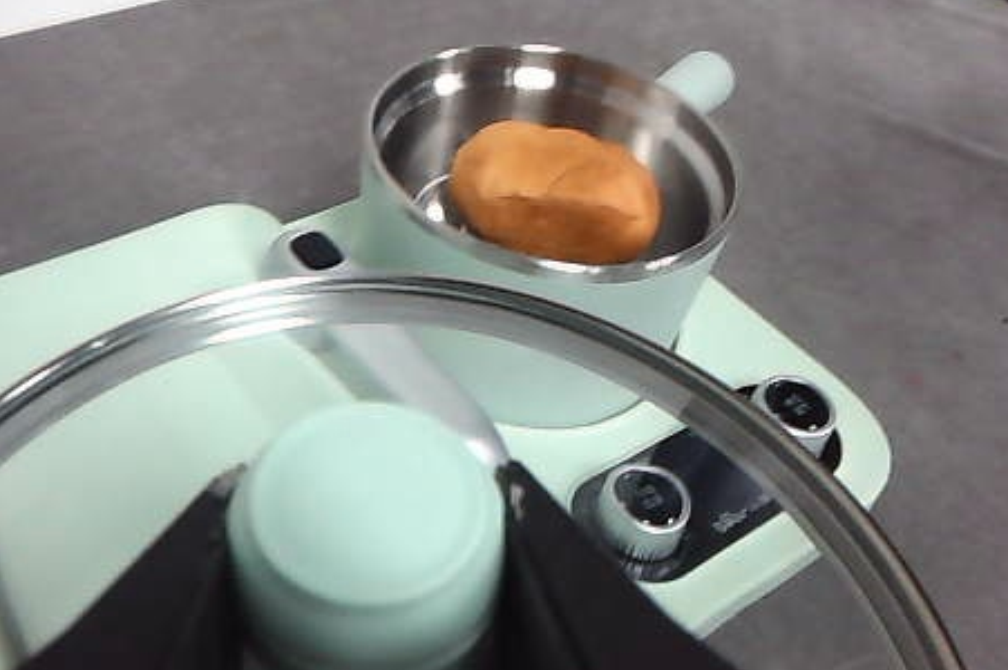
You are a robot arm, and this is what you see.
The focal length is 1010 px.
Quick check: is the knob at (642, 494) too wide for fingers that open to 6.9 cm? Return JSON.
=> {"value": false}
what move in the camera's directions, left/right, up/down and forward/back, gets the knob at (642, 494) to where the orange-brown potato at (557, 193) is? Answer in cm. Count right and up and forward as positive. Return JSON.
=> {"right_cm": -2.4, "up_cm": 11.6, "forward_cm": 3.8}
